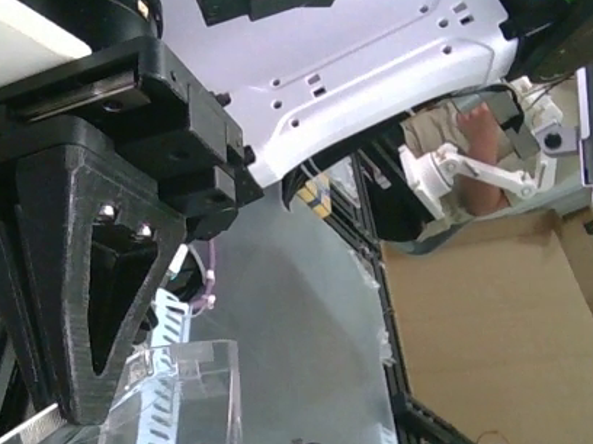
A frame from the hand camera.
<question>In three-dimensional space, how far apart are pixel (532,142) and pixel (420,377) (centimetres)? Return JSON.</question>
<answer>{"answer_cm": 230.2}</answer>
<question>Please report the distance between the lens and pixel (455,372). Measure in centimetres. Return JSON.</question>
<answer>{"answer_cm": 291.4}</answer>
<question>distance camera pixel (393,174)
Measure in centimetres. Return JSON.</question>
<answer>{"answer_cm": 142.0}</answer>
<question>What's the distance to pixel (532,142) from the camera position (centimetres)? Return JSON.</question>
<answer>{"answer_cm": 85.3}</answer>
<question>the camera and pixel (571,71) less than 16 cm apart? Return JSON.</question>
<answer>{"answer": false}</answer>
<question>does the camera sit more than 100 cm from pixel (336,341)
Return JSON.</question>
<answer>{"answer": false}</answer>
